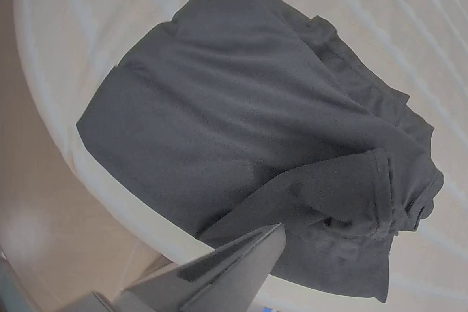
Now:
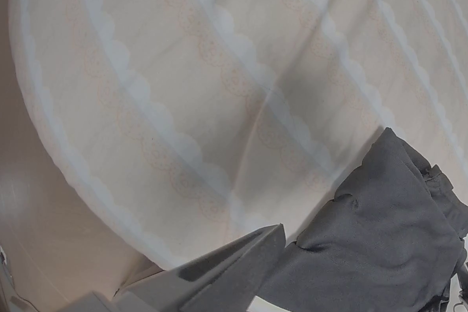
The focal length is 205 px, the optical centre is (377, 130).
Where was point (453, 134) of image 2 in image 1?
[363, 9]
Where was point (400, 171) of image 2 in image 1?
[242, 0]
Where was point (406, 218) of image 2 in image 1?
[257, 60]
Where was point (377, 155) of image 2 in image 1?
out of view
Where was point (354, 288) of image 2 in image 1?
[189, 169]
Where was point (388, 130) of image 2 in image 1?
out of view
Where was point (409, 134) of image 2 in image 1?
out of view
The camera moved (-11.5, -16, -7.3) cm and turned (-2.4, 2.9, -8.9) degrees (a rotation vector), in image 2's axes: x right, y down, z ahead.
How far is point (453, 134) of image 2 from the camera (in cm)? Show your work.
Same point in image 1: (363, 9)
Lens distortion: too large to triangulate
Estimated depth ~ 28.7 cm
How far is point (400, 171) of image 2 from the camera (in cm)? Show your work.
Same point in image 1: (242, 0)
Lens distortion: too large to triangulate
Estimated depth ~ 18.7 cm
